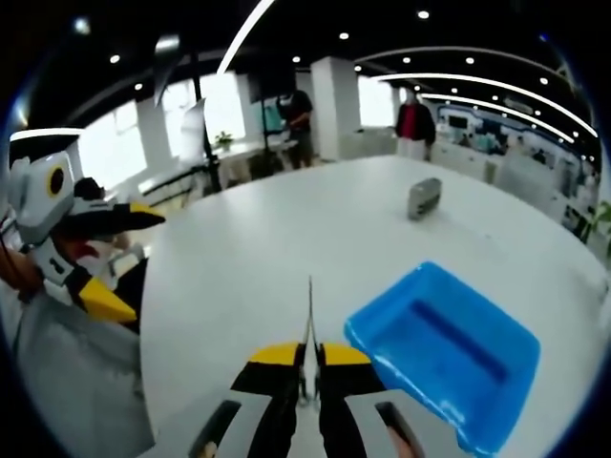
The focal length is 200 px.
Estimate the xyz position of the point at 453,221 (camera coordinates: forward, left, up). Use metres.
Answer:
(0.350, -0.312, 0.047)

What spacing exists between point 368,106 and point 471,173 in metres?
3.636

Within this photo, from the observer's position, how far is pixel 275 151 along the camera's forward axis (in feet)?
6.802

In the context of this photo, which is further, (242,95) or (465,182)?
(242,95)

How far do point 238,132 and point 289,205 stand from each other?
157.59 inches

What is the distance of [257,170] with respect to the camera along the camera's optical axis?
2482 millimetres

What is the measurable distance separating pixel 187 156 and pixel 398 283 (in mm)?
821

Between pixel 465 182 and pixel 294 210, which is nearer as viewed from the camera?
pixel 294 210

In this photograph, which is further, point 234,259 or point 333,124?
point 333,124

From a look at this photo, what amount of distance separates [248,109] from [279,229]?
421.4 cm

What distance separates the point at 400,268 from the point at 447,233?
15.7cm

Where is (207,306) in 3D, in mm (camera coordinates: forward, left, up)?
(230, 130, -81)

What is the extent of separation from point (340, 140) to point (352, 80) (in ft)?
4.752

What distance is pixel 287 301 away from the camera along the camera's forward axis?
9.14 inches

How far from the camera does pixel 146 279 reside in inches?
11.02

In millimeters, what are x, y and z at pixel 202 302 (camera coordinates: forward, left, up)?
(235, 140, -78)

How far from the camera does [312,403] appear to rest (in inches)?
5.18

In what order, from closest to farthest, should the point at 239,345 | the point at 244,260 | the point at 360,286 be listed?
the point at 239,345, the point at 360,286, the point at 244,260

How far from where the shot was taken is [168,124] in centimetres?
261.5

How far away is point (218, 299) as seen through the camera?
0.791 ft

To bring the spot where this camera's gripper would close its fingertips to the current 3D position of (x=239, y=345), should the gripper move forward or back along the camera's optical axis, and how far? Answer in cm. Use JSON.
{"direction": "forward", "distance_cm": 5.8}

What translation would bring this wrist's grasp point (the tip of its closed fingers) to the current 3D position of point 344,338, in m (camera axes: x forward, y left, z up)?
(0.059, -0.032, -0.033)

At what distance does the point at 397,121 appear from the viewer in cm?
206.0

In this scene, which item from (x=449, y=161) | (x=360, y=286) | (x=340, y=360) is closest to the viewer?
(x=340, y=360)

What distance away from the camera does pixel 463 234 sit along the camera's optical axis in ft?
1.019

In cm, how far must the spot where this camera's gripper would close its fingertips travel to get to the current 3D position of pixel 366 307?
5.1

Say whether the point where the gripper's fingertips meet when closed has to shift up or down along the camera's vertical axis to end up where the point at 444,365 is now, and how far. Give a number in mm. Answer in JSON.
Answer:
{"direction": "down", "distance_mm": 55}
